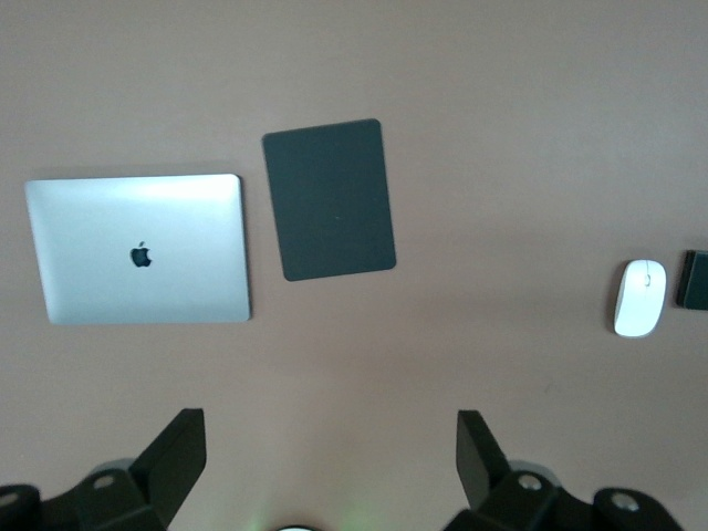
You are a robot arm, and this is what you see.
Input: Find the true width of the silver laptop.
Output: 21.0 cm
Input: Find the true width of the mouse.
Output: 6.3 cm
